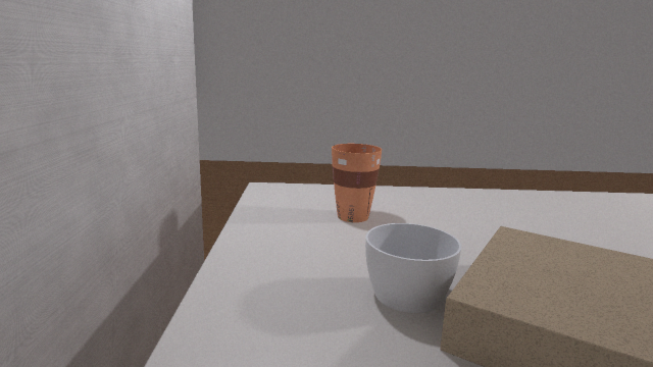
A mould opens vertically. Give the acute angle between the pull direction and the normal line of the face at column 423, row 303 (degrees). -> 70 deg
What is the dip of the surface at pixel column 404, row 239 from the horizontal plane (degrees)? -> 84 deg
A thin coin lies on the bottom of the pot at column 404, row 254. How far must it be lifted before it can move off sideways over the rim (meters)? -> 0.064 m
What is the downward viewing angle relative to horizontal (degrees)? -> 16 deg
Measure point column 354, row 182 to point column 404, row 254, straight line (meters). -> 0.179 m
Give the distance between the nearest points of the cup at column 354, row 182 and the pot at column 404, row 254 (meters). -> 0.164 m
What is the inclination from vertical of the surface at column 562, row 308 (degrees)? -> 90 deg
